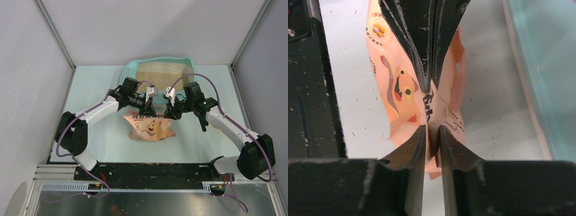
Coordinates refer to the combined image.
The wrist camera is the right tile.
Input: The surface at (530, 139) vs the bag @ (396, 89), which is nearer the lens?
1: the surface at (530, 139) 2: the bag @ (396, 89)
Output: 2
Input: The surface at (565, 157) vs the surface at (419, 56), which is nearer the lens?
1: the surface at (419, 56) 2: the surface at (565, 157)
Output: 1
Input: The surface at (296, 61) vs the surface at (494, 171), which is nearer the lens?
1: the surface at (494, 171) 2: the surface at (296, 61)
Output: 1
